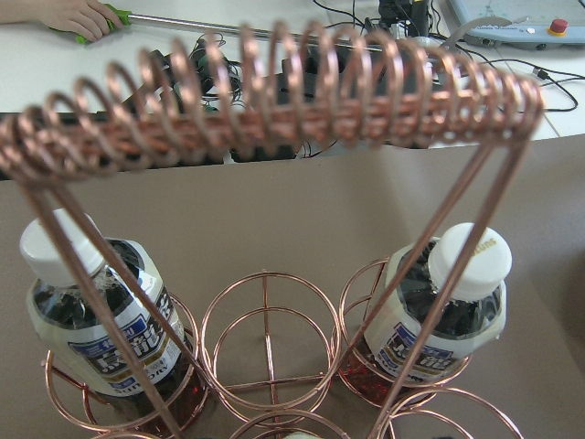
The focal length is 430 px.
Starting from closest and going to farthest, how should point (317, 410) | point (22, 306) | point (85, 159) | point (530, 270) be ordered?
point (85, 159) < point (317, 410) < point (22, 306) < point (530, 270)

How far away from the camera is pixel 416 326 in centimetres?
20.9

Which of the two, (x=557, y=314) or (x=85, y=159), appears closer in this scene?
(x=85, y=159)

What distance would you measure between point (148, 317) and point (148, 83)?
0.14 meters

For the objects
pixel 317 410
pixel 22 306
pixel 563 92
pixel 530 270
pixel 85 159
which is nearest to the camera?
pixel 85 159

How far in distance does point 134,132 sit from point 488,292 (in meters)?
0.17

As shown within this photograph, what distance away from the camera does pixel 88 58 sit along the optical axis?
2.613 ft

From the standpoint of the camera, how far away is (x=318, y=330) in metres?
0.33

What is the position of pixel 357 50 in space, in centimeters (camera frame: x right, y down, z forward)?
(1.1, -2.9, 7.3)

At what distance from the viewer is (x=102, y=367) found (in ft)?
0.70

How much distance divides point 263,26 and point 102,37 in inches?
12.61

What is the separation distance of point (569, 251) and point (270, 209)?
31.5 cm

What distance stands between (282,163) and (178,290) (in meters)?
0.19

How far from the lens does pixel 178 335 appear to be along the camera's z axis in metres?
0.26

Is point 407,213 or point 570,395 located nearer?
point 570,395

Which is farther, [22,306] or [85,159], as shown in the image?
[22,306]

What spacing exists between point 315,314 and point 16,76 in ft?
2.38

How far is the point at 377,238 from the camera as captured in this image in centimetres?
44.3

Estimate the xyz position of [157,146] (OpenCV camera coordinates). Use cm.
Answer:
(-2.4, -1.3, 7.4)

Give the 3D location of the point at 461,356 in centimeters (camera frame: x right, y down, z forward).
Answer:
(8.4, 6.7, 21.3)

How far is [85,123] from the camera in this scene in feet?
0.24

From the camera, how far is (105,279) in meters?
0.20

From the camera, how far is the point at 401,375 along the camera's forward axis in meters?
0.17
